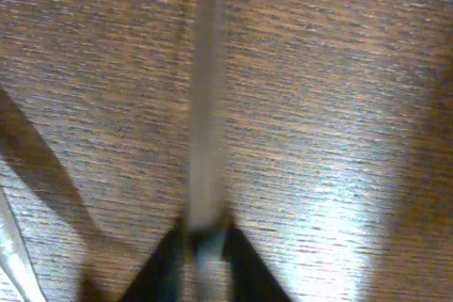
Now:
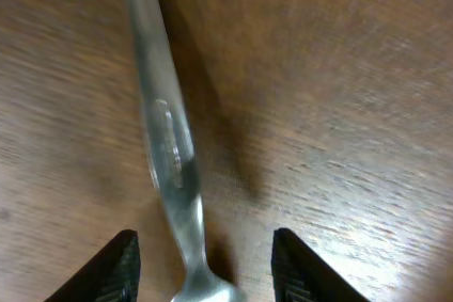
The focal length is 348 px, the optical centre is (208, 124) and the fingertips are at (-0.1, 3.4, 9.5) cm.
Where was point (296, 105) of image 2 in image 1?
[108, 108]
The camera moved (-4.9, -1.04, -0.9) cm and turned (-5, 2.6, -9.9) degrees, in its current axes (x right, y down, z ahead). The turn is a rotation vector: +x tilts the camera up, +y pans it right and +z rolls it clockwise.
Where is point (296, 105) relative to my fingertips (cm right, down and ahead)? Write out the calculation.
In image 1: (108, 108)
Lens distortion: small
Without the rotation = (108, 108) rotated by (5, -2.6, 9.9) degrees = (97, 58)
Shift in x = 97 − 296 = -199 px
Pixels from centre = 97 − 208 = -111 px
Depth = (focal length × move right − pixels from centre × move ahead) ÷ shift = (348 × (-4.9) − (-111) × (-0.9)) ÷ (-199) = (-1705.2 − 99.9) ÷ (-199) = -1805.1 ÷ (-199) = 9.1 cm
Right of the camera = (x − centre x) × depth ÷ focal length = (296 − 208) × 9.1 ÷ 348 = 2.3 cm
Down from the camera = (y − centre y) × depth ÷ focal length = (105 − 124) × 9.1 ÷ 348 = -0.5 cm
From the fingertips = (right, down, depth) − fingertips = (2.3, -0.5, 9.1) − (-0.1, 3.4, 9.5) = (2.4, -3.9, -0.4) cm
Between the fingers? no
